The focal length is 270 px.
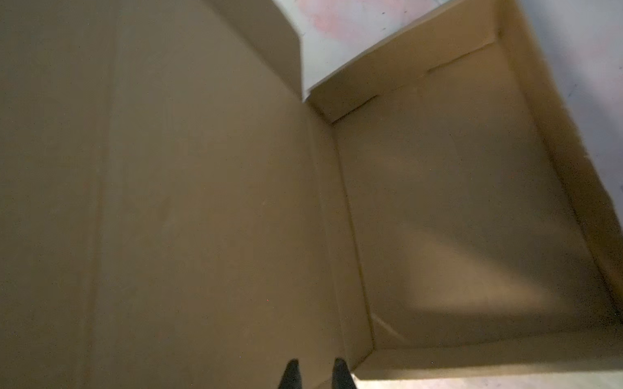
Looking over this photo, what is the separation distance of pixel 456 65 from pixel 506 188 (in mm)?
96

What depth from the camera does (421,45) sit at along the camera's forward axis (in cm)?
21.1

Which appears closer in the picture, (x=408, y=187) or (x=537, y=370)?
(x=537, y=370)

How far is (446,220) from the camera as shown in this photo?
7.81 inches

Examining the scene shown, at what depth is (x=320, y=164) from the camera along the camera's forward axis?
22.3 centimetres

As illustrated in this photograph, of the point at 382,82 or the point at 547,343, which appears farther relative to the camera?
the point at 382,82

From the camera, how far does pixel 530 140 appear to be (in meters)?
0.183

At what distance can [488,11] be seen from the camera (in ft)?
0.636

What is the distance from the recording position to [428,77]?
227 mm

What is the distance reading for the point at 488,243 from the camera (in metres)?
0.182

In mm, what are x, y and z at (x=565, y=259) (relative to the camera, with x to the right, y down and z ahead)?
(150, 36, 160)

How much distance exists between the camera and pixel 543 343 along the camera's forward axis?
152 mm

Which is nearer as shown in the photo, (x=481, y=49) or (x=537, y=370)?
(x=537, y=370)

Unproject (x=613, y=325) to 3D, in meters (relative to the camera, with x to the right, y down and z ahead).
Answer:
(0.164, 0.067, 0.144)

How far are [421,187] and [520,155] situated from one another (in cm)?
6.4

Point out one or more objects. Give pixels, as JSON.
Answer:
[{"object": "big lid panel", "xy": [126, 193]}]

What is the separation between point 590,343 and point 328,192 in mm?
173

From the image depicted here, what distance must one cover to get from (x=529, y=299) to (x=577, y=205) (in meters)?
0.058
